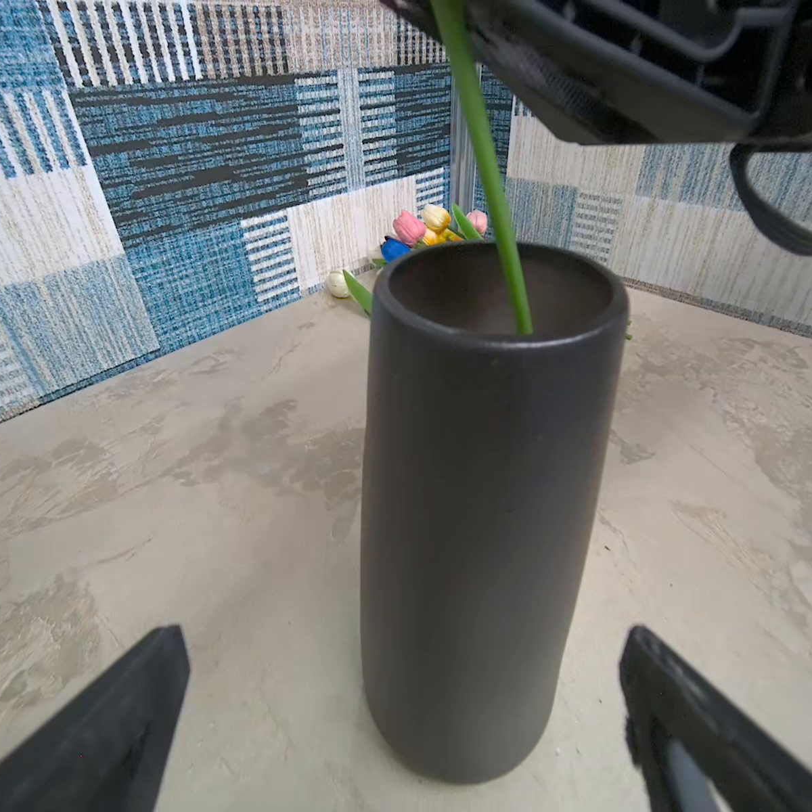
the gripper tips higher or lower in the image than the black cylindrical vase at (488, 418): lower
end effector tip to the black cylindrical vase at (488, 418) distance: 2.1 in
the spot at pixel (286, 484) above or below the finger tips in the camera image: above
